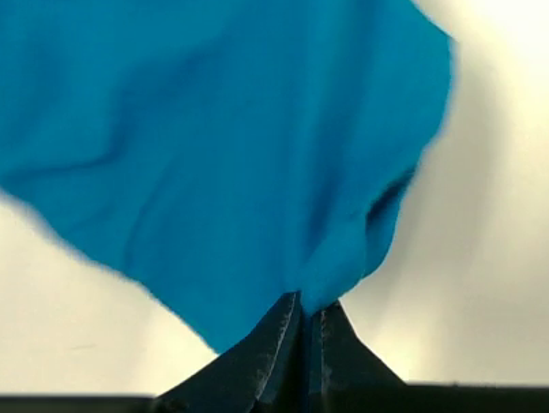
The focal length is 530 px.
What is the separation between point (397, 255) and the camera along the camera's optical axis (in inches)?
10.08

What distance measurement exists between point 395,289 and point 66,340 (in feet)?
0.615

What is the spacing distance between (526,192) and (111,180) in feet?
0.660

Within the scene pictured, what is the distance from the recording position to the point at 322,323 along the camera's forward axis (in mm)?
118

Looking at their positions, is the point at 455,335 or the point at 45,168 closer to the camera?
the point at 455,335

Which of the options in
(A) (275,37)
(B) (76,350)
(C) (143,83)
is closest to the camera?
(A) (275,37)

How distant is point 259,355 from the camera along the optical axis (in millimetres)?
100

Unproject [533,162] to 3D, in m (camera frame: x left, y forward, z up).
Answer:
(-0.120, 0.239, 0.020)

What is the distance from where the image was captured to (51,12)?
0.940ft

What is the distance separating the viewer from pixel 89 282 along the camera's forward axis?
11.88 inches

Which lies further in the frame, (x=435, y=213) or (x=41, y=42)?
(x=41, y=42)

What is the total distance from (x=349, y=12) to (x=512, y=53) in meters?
0.082

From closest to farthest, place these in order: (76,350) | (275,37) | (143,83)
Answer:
(275,37) → (143,83) → (76,350)

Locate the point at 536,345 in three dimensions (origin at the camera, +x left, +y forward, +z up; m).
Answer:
(-0.125, 0.238, -0.066)

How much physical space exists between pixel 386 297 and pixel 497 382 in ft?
0.223

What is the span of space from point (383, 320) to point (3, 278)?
8.56 inches

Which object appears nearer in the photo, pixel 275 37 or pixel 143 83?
pixel 275 37

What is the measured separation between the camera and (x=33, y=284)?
312 mm

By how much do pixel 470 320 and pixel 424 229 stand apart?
50mm

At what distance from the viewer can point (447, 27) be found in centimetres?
24.9

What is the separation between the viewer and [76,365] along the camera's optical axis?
30.5 centimetres

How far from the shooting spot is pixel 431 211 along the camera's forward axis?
0.251 metres

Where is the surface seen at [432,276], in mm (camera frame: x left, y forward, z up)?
(-77, 251, -34)
